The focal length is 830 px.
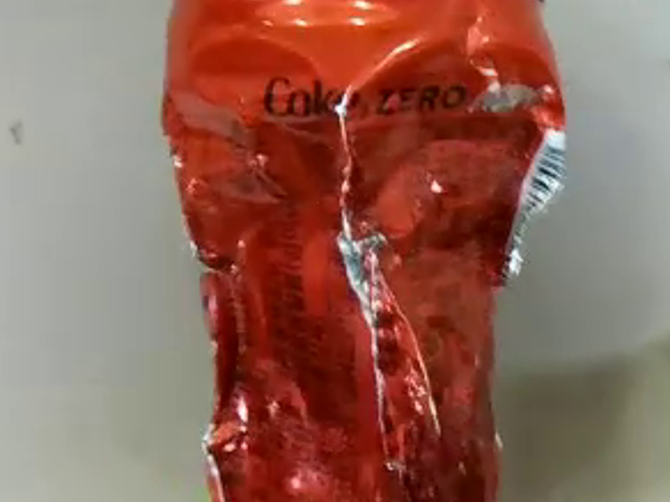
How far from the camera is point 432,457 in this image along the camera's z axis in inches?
4.30

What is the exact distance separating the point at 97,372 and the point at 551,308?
90 millimetres

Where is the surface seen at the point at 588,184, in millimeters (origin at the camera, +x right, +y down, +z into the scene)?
(45, -11, 141)

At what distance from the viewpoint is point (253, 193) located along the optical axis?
9.9 centimetres

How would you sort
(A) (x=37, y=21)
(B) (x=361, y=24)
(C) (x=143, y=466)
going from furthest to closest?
1. (C) (x=143, y=466)
2. (A) (x=37, y=21)
3. (B) (x=361, y=24)

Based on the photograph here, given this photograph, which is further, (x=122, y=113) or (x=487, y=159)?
(x=122, y=113)

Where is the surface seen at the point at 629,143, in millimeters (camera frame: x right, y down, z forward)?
(52, -18, 138)

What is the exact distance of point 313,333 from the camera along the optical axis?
104mm

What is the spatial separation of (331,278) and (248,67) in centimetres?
2.7

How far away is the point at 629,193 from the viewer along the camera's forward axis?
0.141 metres

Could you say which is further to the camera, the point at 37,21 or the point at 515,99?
the point at 37,21

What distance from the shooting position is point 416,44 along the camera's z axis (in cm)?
9.2

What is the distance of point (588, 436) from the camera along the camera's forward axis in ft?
0.510

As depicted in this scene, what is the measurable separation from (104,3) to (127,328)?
6.2cm

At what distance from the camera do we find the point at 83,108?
14.7 cm

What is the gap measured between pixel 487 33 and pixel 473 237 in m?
0.026

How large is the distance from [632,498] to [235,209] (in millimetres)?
109

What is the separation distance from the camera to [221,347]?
0.110 metres

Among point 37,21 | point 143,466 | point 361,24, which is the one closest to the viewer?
point 361,24

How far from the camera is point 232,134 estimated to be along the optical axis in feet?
0.316

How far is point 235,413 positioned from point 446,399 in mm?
28

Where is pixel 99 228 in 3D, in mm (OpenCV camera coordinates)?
(-45, -4, 154)
